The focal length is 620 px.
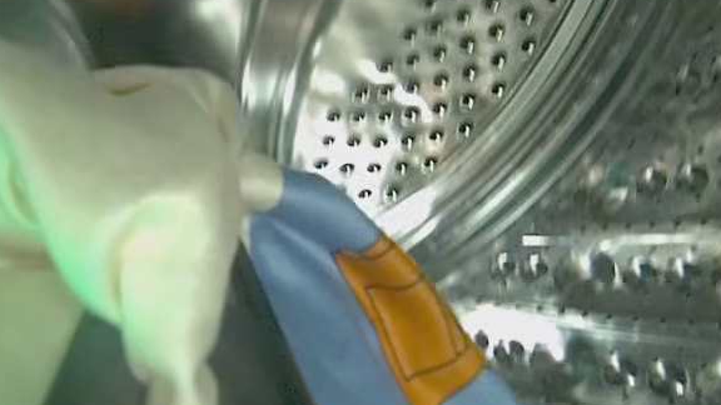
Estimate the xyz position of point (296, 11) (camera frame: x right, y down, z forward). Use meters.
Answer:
(-0.029, -0.088, 0.284)

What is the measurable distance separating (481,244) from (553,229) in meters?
0.039

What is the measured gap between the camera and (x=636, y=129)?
331 mm

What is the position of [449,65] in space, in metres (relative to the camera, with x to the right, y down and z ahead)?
(0.045, -0.072, 0.341)

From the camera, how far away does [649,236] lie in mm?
314

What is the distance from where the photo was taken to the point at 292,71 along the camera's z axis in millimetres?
300

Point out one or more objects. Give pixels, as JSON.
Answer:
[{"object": "clothes", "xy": [107, 183]}]

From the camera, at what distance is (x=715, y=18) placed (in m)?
0.305

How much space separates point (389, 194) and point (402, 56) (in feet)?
0.273

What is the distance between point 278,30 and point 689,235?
0.193 meters

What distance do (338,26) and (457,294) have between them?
0.519 ft

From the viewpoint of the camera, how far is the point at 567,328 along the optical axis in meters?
0.323

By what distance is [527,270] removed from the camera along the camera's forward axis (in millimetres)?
349

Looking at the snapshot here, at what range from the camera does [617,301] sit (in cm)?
31.3

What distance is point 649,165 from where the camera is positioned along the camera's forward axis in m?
0.323
